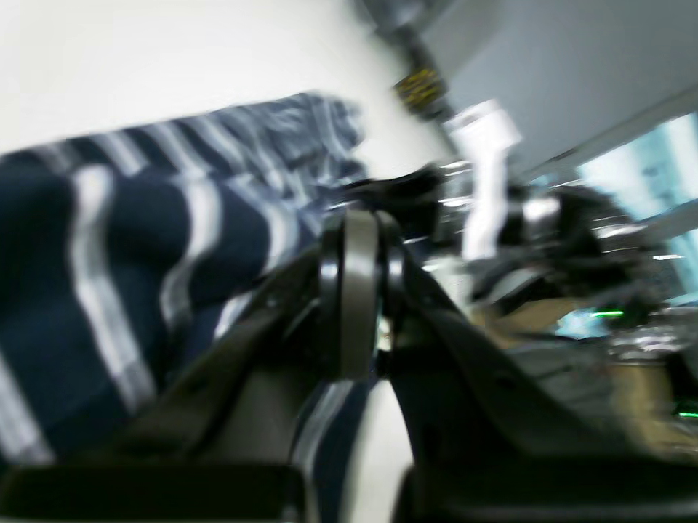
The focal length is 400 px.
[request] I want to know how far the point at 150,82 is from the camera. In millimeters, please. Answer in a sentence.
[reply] From the viewpoint of this photo, the point at 150,82 is 243 millimeters away.
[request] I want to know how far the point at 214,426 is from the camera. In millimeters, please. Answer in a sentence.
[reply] From the viewpoint of this photo, the point at 214,426 is 57 millimeters away.
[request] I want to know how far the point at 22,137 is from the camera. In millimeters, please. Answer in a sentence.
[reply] From the viewpoint of this photo, the point at 22,137 is 166 millimeters away.
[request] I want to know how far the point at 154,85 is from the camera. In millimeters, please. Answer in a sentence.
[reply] From the viewpoint of this photo, the point at 154,85 is 245 millimeters away.
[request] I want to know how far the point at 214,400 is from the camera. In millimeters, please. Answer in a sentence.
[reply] From the viewpoint of this photo, the point at 214,400 is 60 millimeters away.
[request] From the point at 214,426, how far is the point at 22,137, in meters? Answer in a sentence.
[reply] As the crow flies, the point at 214,426 to the point at 22,137 is 0.177 meters.
